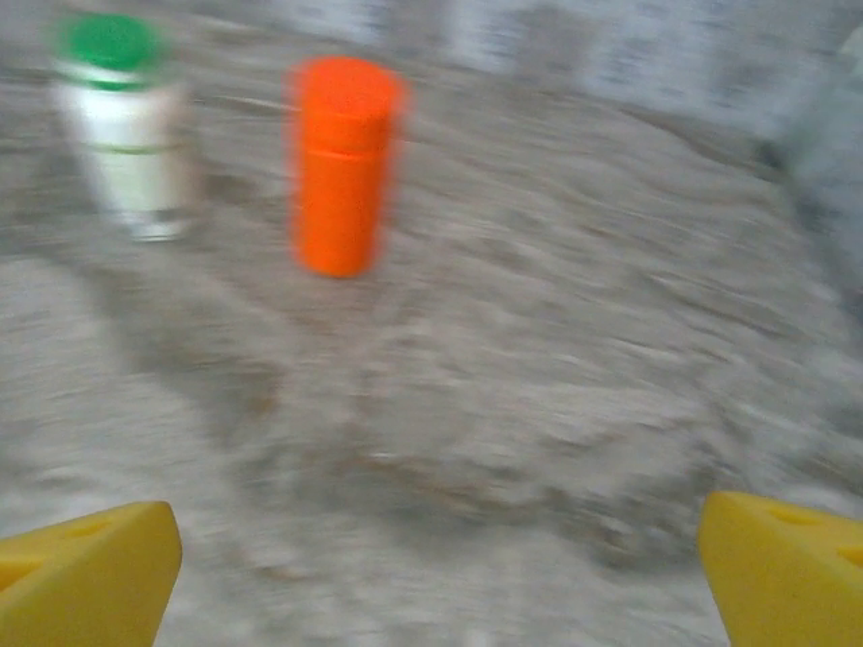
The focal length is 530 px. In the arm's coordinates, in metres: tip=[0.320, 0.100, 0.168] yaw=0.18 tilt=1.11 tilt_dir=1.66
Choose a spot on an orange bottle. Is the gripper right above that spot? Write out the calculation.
Orange bottle: at (344, 162)
Where the gripper would land: (376, 639)
Error right in the image ≈ -0.031 m
Error up in the image ≈ 0.182 m
Image right, in the arm's axes = (cos(yaw), sin(yaw)) = (cos(0.18), sin(0.18)) = (0.984, 0.179)
Image up, in the arm's axes = (-sin(yaw), cos(yaw)) = (-0.179, 0.984)
Move = error right * image right + error up * image up = -0.031 * (0.984, 0.179) + 0.182 * (-0.179, 0.984) = (-0.063, 0.174) m
Goal = tip + move = (0.320, 0.100) + (-0.063, 0.174) = (0.257, 0.274) m
Distance to move = sqrt((-0.063)^2 + 0.174^2) = 0.185 m
Lined up (within 0.02 m)? 0.185 >= 0.02, so no
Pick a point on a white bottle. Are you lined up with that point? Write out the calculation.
White bottle: at (124, 128)
Where the gripper would land: (376, 639)
Error right in the image ≈ -0.134 m
Error up in the image ≈ 0.193 m
Image right, in the arm's axes = (cos(yaw), sin(yaw)) = (cos(0.18), sin(0.18)) = (0.984, 0.179)
Image up, in the arm's axes = (-sin(yaw), cos(yaw)) = (-0.179, 0.984)
Move = error right * image right + error up * image up = -0.134 * (0.984, 0.179) + 0.193 * (-0.179, 0.984) = (-0.166, 0.166) m
Goal = tip + move = (0.320, 0.100) + (-0.166, 0.166) = (0.154, 0.266) m
Distance to move = sqrt((-0.166)^2 + 0.166^2) = 0.235 m
Lined up (within 0.02 m)? 0.235 >= 0.02, so no
